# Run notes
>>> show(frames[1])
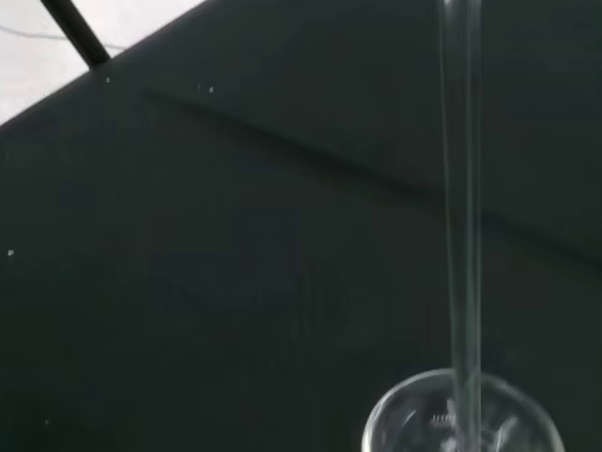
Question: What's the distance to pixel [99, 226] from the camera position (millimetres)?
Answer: 520 mm

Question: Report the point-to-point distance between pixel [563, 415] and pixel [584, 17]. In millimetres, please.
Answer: 402 mm

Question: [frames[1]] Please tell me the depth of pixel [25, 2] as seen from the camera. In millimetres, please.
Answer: 2229 mm

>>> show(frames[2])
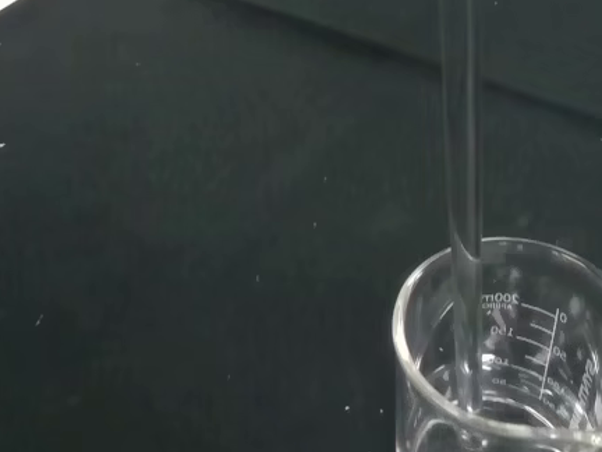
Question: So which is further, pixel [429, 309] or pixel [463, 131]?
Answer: pixel [463, 131]

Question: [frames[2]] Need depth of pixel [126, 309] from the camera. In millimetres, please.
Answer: 373 mm

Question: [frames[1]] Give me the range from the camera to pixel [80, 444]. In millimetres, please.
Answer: 409 mm

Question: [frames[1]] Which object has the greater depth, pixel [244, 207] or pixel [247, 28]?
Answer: pixel [247, 28]

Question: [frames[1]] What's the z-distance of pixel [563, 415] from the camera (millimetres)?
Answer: 411 mm

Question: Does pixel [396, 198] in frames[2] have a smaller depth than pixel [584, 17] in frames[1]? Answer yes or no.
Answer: yes

